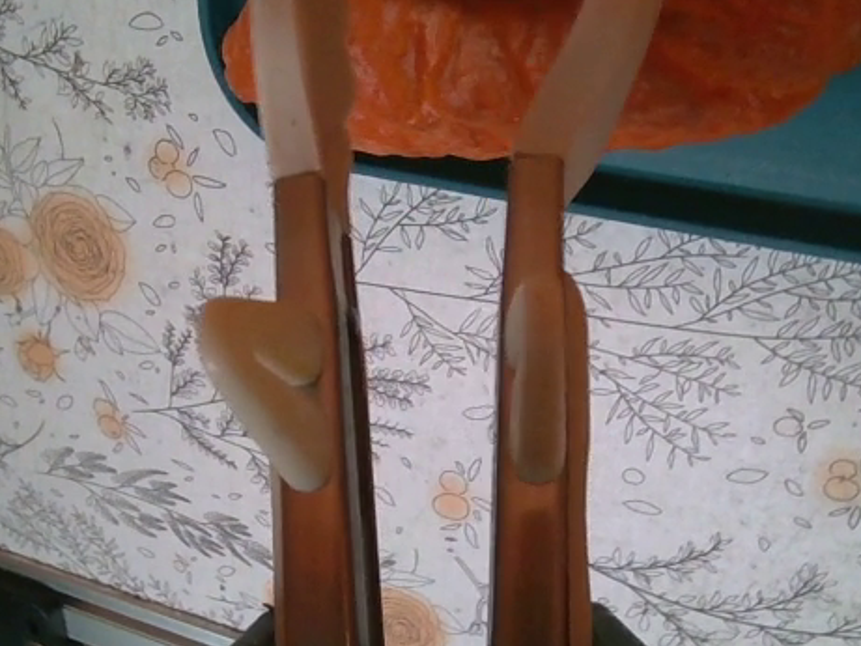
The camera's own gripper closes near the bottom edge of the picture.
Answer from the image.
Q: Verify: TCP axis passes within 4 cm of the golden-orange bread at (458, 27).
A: No
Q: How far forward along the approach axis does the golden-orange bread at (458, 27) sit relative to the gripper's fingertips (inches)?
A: Approximately 3 in.
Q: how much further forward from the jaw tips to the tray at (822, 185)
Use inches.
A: Roughly 4 in.
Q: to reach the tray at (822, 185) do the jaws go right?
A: Yes
